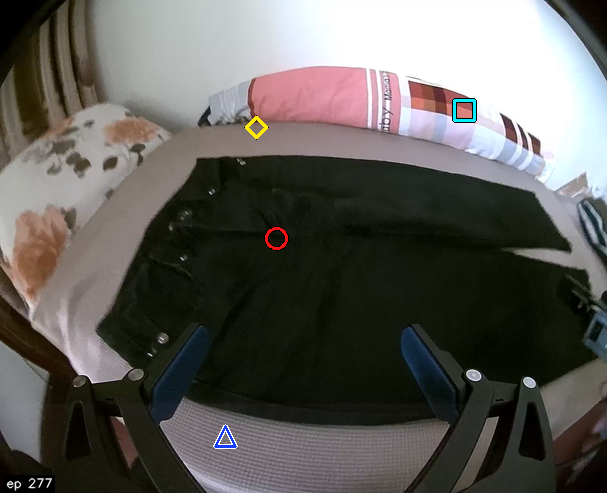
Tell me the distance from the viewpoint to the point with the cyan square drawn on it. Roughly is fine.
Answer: The distance between the lens and the point with the cyan square drawn on it is 14 inches.
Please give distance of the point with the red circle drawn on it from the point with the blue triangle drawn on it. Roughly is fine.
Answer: Going straight from the point with the red circle drawn on it to the point with the blue triangle drawn on it covers 8 inches.
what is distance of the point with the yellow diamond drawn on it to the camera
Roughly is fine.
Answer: The camera is separated from the point with the yellow diamond drawn on it by 20 inches.
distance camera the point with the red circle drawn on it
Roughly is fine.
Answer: The range from the camera to the point with the red circle drawn on it is 10 inches.
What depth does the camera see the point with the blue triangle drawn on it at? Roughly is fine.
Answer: The camera is separated from the point with the blue triangle drawn on it by 5 inches.
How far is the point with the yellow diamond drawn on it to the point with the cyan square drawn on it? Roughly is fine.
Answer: The point with the cyan square drawn on it lies at a distance from the point with the yellow diamond drawn on it of about 20 inches.
